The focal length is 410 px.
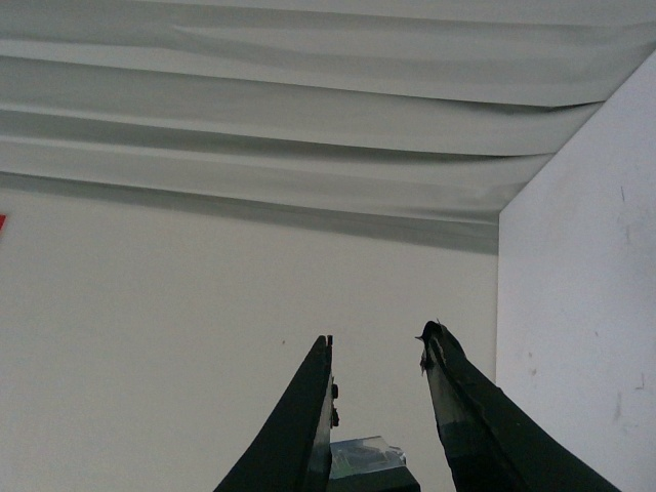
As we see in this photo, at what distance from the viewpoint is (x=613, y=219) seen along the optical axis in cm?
47.3

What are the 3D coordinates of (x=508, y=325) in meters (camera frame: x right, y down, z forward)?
(0.326, 0.135, 0.735)

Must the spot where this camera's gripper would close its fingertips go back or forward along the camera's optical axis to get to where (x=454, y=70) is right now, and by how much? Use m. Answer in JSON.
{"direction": "forward", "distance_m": 0.353}

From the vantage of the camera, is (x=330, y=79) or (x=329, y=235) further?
(x=329, y=235)

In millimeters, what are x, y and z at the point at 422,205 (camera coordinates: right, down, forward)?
(185, -89, 803)

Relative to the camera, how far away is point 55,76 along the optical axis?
0.506 metres

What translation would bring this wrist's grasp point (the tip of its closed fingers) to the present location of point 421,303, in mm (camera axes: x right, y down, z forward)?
(176, 82, 706)

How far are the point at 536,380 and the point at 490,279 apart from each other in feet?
0.805

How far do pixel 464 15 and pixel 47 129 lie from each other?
2.026 feet

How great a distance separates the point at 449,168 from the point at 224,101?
14.22 inches

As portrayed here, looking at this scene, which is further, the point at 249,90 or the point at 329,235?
the point at 329,235

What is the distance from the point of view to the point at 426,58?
17.25 inches

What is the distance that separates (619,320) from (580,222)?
150 mm

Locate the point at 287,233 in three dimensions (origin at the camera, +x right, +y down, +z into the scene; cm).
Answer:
(-8.4, -3.7, 84.3)

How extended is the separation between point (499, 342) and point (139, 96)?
722 mm

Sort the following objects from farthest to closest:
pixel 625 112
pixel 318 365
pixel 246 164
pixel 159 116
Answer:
pixel 246 164
pixel 159 116
pixel 625 112
pixel 318 365

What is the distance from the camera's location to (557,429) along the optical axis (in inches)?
21.43

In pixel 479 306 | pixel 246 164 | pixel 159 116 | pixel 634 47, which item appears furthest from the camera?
pixel 479 306

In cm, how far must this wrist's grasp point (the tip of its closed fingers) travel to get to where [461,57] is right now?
42.8

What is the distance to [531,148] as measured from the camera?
0.604 meters

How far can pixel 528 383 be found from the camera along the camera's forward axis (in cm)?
63.9

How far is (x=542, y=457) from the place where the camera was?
61 mm

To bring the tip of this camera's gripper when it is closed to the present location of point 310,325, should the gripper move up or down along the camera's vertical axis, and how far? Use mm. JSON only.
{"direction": "down", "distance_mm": 123}

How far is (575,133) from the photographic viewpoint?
0.568 m

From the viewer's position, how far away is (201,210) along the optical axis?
856mm

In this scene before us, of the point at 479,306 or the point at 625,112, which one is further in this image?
the point at 479,306

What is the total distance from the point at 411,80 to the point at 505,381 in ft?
1.793
